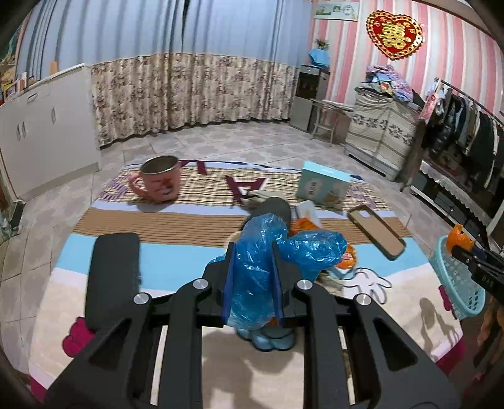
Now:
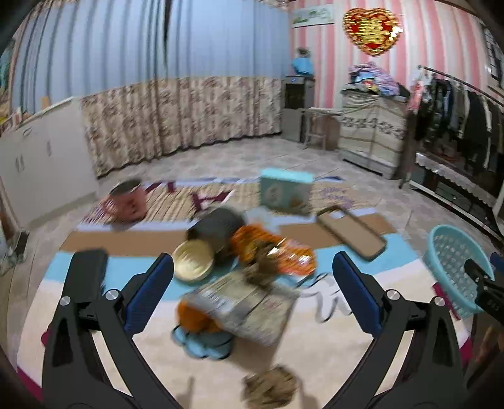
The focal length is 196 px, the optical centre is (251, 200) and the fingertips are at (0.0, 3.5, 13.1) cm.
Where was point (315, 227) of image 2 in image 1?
[349, 224]
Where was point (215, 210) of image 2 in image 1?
[268, 199]
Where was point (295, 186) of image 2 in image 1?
[334, 183]
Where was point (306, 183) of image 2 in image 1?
[346, 181]
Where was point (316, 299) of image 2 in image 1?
[357, 289]
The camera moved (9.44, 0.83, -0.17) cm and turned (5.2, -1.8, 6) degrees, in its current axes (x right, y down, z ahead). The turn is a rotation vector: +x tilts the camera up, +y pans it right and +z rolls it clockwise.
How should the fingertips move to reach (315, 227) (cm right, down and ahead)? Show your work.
Match in image 1: (349, 224)
Lens distortion: too large to triangulate
Estimated depth: about 35.0 cm
Right of the camera: about 12.0 cm
Down from the camera: about 5.2 cm
From the fingertips = (right, down, depth) - fingertips = (12.0, 5.2, 35.0) - (0.0, 3.5, 13.1) = (12.0, 1.7, 21.9) cm
Between the fingers? no
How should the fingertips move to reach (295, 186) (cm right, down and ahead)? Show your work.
Match in image 1: (334, 183)
Lens distortion: too large to triangulate
Estimated depth: about 37.1 cm
Right of the camera = (x - centre x) * depth / focal length = (295 - 251) * 37.1 / 196 = 8.3 cm
Down from the camera = (y - centre y) * depth / focal length = (186 - 200) * 37.1 / 196 = -2.6 cm
From the fingertips = (right, down, depth) - fingertips = (8.3, -2.6, 37.1) - (0.0, 3.5, 13.1) = (8.3, -6.1, 24.0) cm
Between the fingers? no
